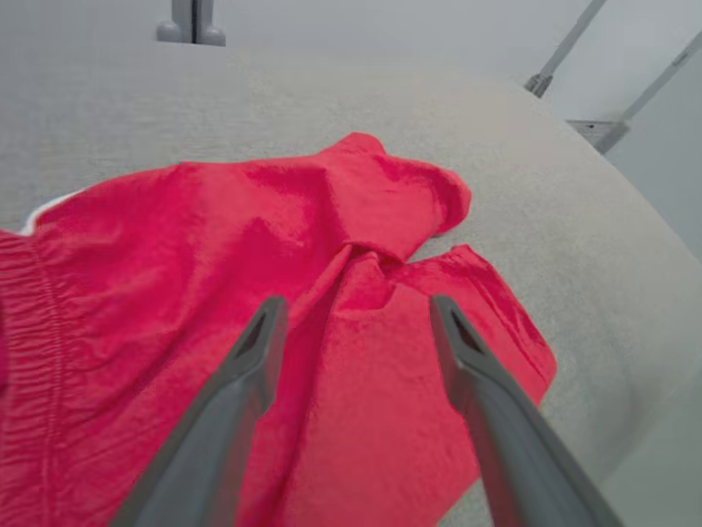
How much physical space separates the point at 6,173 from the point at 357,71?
1.154ft

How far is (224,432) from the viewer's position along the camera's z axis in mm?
67

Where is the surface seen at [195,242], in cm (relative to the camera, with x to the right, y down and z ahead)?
(-7.6, -1.0, 17.9)

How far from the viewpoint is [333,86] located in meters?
0.381

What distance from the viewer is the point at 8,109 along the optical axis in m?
0.232

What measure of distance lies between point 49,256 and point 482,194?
1.073ft

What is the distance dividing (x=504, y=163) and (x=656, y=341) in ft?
0.778

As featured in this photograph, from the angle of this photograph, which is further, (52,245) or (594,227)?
(594,227)

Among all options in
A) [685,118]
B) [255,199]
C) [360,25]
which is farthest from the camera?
[685,118]

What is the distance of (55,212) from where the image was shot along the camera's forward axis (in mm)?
166

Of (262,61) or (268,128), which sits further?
(262,61)

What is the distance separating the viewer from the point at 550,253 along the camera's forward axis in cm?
33.6

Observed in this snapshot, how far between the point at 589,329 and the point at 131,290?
338mm

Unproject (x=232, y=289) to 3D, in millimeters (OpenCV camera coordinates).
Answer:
(-59, 13, 181)

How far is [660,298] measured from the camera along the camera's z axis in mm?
364

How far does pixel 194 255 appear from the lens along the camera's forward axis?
17.7cm

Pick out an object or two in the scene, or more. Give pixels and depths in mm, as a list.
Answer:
- red shorts [190,278]: 173 mm

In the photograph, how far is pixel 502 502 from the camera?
0.058 m
